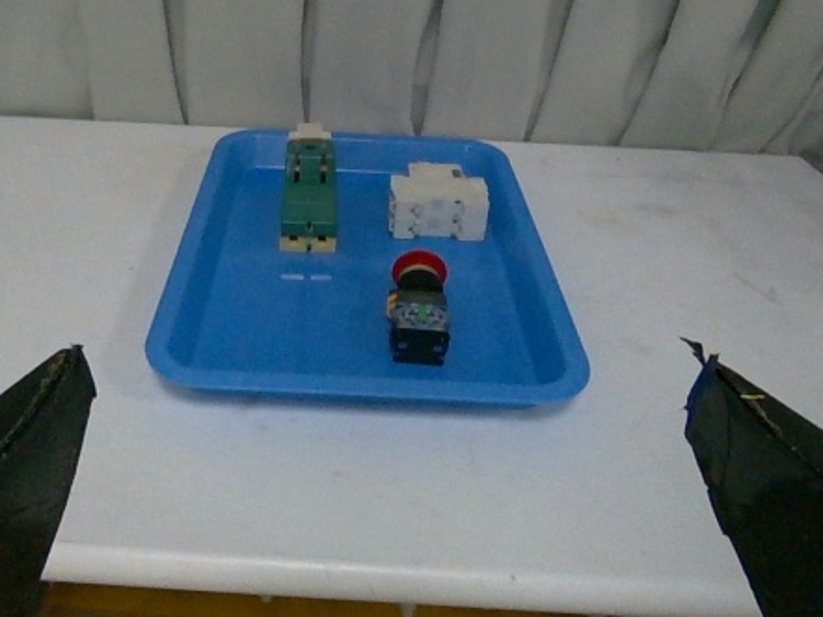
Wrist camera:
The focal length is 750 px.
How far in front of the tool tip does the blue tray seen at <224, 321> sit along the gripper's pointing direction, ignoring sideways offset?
31.3 centimeters.
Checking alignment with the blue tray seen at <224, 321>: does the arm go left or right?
Left.
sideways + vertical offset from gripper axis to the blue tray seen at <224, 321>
Left 6.8 centimeters / down 25.0 centimeters.
